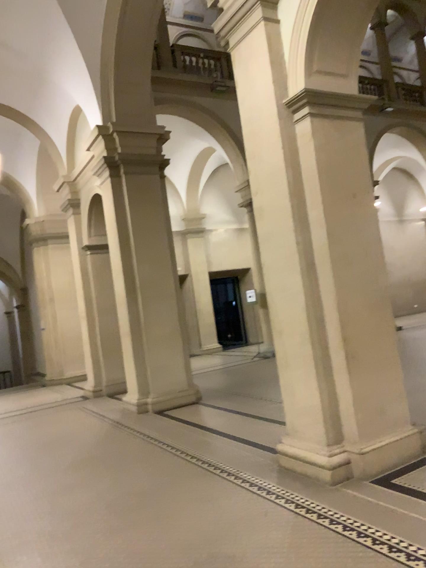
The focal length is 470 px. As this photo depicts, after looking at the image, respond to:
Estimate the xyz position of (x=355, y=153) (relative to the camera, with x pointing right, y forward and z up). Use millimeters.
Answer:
(1240, 4117, 1082)

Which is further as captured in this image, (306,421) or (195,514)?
(306,421)

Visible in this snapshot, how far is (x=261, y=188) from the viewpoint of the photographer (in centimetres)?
433

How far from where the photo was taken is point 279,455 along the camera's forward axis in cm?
450

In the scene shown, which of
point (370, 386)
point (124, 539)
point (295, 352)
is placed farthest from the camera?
point (295, 352)

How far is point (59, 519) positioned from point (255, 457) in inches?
71.7

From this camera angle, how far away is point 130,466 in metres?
4.80

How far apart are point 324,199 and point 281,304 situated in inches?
38.4

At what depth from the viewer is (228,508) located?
355cm

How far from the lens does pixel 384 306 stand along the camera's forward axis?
408cm

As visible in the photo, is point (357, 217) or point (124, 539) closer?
point (124, 539)

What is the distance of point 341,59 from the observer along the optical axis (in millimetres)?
4090

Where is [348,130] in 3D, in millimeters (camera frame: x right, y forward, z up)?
(1174, 4086, 1265)

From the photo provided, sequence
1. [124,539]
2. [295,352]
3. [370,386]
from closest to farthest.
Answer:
[124,539] < [370,386] < [295,352]

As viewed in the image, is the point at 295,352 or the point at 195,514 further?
the point at 295,352

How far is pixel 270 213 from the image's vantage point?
424 cm

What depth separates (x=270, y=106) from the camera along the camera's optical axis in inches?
163

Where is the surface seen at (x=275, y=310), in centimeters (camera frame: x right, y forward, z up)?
(57, 431, -30)

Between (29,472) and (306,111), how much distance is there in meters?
4.50

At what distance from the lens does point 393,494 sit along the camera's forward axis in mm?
3398

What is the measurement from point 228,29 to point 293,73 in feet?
3.25

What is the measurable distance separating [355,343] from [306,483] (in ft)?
3.87

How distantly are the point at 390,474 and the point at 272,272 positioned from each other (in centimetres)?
188
